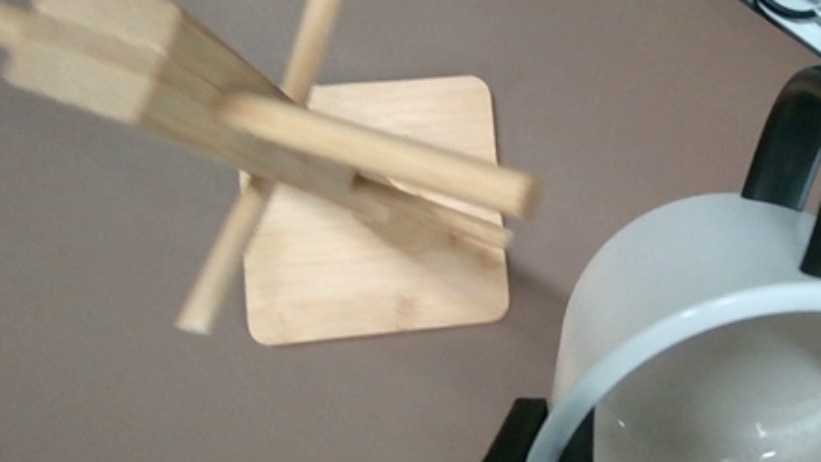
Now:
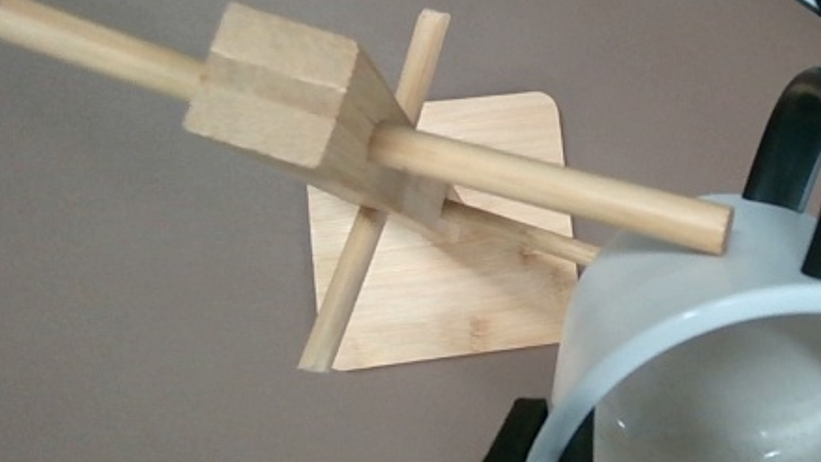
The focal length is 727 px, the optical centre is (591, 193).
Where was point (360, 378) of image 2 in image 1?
[288, 353]
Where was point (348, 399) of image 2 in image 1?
[275, 374]
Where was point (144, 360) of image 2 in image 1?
[70, 331]
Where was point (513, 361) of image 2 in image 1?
[440, 340]
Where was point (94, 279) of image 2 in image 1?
[21, 251]
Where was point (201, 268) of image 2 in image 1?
[130, 242]
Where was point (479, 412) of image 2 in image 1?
[405, 389]
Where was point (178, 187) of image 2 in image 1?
[110, 162]
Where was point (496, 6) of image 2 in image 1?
out of view
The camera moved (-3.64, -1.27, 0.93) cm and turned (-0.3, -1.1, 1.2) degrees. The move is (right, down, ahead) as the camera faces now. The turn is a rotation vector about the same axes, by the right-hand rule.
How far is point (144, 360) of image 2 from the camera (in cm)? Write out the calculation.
Match in image 1: (70, 331)
Lens distortion: small
Without the rotation = (70, 331) rotated by (0.3, 1.1, -1.2) degrees = (94, 336)
Shift in x = 94 − 144 = -50 px
Pixels from centre = 94 − 591 = -497 px
Depth = (focal length × move right − pixels from centre × move ahead) / shift = (727 × (-3.64) − (-497) × 0.93) / (-50) = (-2646.28 − (-462.21)) / (-50) = -2184.07 / (-50) = 43.7 cm
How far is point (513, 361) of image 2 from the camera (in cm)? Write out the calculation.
Match in image 1: (440, 340)
Lens distortion: small
Without the rotation = (440, 340) rotated by (0.3, 1.1, -1.2) degrees = (458, 338)
Shift in x = 458 − 513 = -55 px
Pixels from centre = 458 − 591 = -133 px
Depth = (focal length × move right − pixels from centre × move ahead) / shift = (727 × (-3.64) − (-133) × 0.93) / (-55) = (-2646.28 − (-123.69)) / (-55) = -2522.59 / (-55) = 45.9 cm
